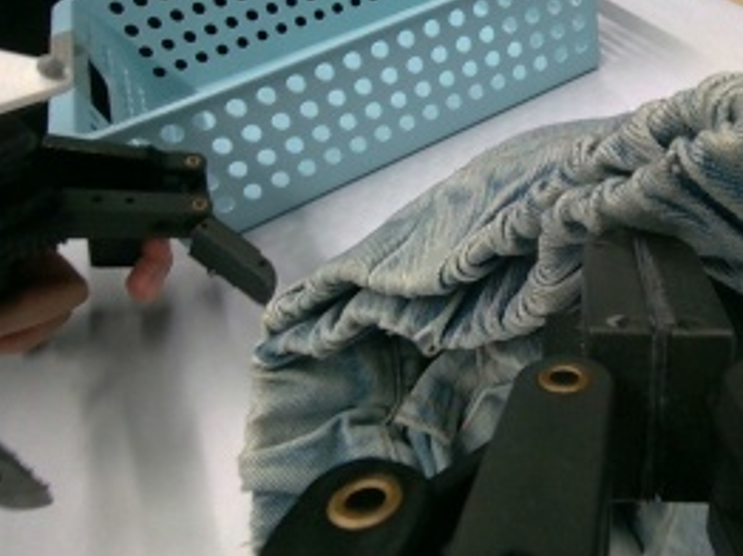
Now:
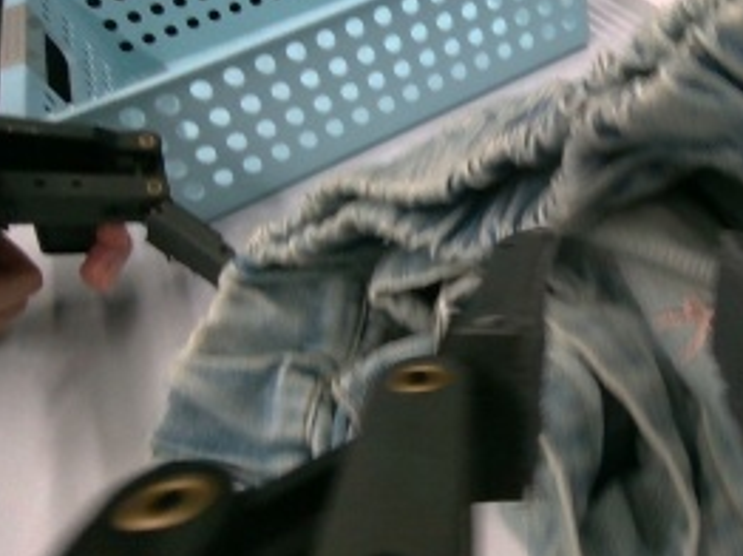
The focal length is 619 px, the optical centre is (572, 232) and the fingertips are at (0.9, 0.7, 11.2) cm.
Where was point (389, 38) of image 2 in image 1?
[411, 59]
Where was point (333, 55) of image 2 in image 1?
[359, 75]
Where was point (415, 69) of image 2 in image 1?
[434, 89]
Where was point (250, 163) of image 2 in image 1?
[279, 178]
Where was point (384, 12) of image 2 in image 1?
[407, 36]
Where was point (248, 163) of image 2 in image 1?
[276, 178]
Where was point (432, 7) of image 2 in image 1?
[451, 31]
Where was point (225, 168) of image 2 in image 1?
[254, 183]
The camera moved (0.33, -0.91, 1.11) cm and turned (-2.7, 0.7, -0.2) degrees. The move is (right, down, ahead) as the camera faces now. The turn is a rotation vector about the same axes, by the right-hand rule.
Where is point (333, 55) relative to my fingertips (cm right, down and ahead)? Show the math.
In image 1: (359, 75)
Lens distortion: small, but the parallax is too slight for a reliable depth
Depth ~ 29.9 cm
Right of the camera = (x - centre x) * depth / focal length = (333 - 572) * 29.9 / 619 = -11.5 cm
Down from the camera = (y - centre y) * depth / focal length = (55 - 232) * 29.9 / 619 = -8.5 cm
Offset = (right, down, depth) - fingertips = (-11.5, -8.5, 29.9) - (0.9, 0.7, 11.2) = (-12.4, -9.2, 18.7) cm
Between the fingers? no
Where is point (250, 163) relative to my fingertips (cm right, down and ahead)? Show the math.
In image 1: (279, 178)
Lens distortion: small
With the camera's turn undone = (279, 178) rotated by (2.7, -0.7, 0.2) degrees = (268, 147)
Shift in x = 268 - 250 = 18 px
Pixels from centre = 268 - 572 = -304 px
Depth = (focal length * move right - pixels from centre * move ahead) / shift = (619 * 0.33 - (-304) * 1.11) / 18 = (204.27 - (-337.44)) / 18 = 541.71 / 18 = 30.1 cm
Right of the camera = (x - centre x) * depth / focal length = (250 - 572) * 30.1 / 619 = -15.7 cm
Down from the camera = (y - centre y) * depth / focal length = (163 - 232) * 30.1 / 619 = -3.4 cm
Offset = (right, down, depth) - fingertips = (-15.7, -3.4, 30.1) - (0.9, 0.7, 11.2) = (-16.6, -4.1, 18.9) cm
Between the fingers? no
